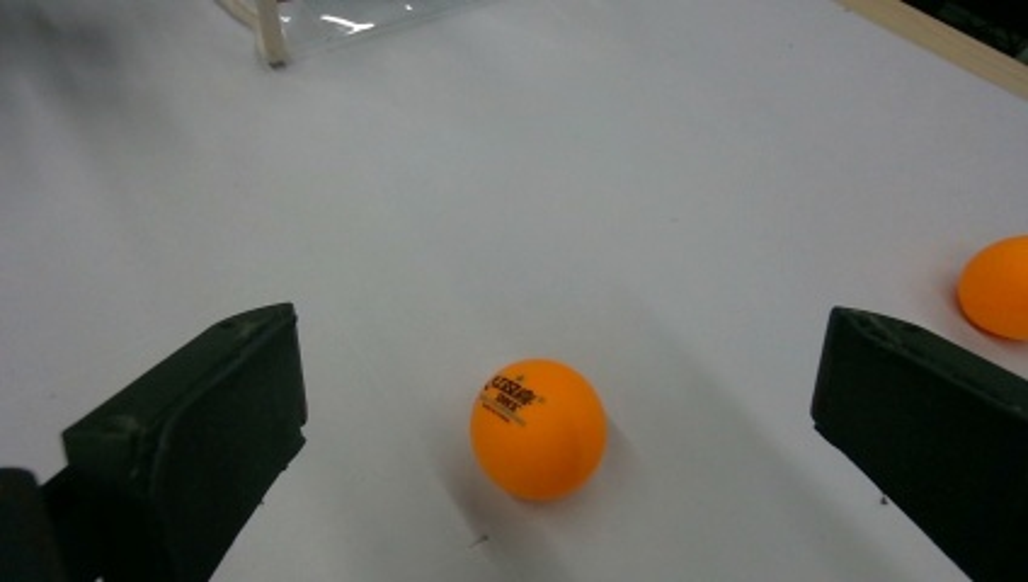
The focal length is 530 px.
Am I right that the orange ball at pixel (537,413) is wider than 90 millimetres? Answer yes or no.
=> No.
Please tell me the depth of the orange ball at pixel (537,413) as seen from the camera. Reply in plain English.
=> The camera sees the orange ball at pixel (537,413) at a depth of 14 centimetres.
